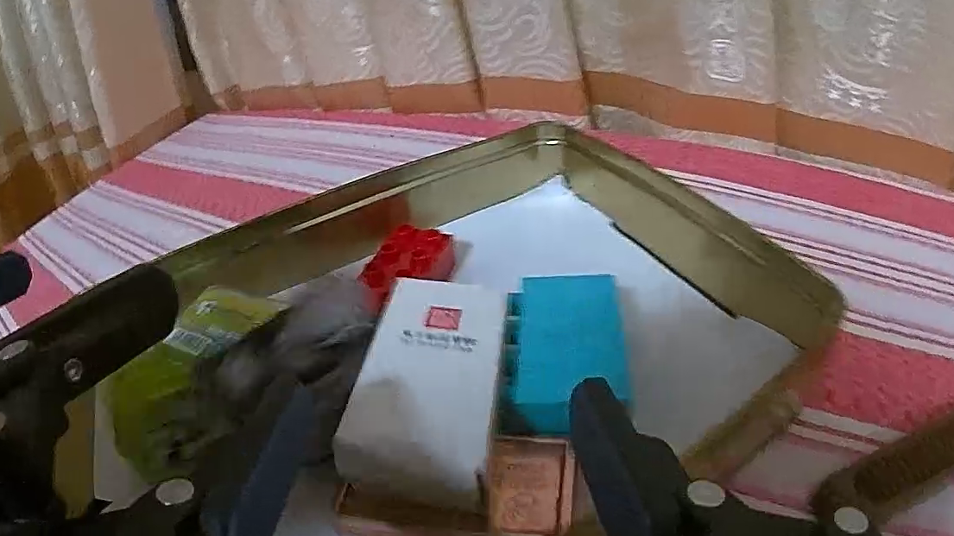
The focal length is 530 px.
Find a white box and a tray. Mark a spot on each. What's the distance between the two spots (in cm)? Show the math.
White box: at (413, 436), depth ≈ 13.7 cm
Tray: at (716, 256), depth ≈ 20.9 cm
Offset in the image plane ≈ 13.6 cm
Depth offset = 20.9 − 13.7 = 7.2 cm
Distance = √(offset in the image plane² + depth offset²) = √(13.6² + 7.2²) = 15.4 cm
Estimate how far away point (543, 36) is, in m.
0.369
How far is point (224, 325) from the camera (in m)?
0.211
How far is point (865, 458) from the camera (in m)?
0.127
